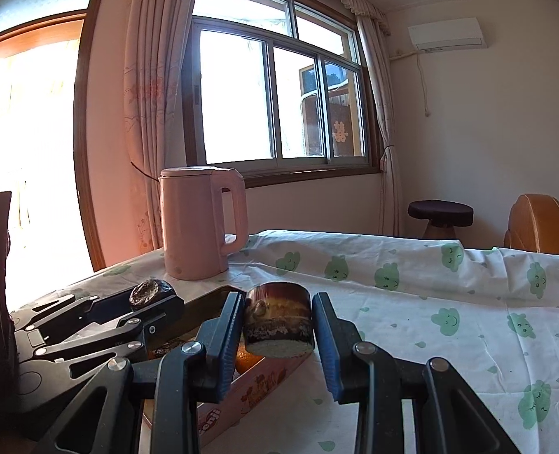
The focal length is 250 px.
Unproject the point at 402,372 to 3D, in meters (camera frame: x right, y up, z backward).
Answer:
(0.040, -0.047, -0.065)

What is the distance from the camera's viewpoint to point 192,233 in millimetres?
465

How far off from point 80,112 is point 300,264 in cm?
111.8

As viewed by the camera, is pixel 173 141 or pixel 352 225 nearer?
pixel 173 141

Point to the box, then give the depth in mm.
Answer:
[256,391], 192 mm

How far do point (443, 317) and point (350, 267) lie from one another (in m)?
0.187

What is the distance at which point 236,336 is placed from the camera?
0.096 meters

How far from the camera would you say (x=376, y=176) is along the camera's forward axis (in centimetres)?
223.8

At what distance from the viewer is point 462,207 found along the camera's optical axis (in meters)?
1.690

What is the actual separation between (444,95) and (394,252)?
7.847 ft

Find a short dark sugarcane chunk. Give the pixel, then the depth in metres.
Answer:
[278,318], 0.103 metres

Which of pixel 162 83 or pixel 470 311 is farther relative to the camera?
pixel 162 83

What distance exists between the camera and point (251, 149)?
4.927ft

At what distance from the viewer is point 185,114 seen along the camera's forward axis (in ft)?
3.620

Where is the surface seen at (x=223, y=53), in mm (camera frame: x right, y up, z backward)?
(-336, 1062, -1255)

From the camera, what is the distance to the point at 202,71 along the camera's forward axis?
119.1 centimetres

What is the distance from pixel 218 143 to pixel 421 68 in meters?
2.193

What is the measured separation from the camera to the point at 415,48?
1.838m

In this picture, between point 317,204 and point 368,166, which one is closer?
point 317,204
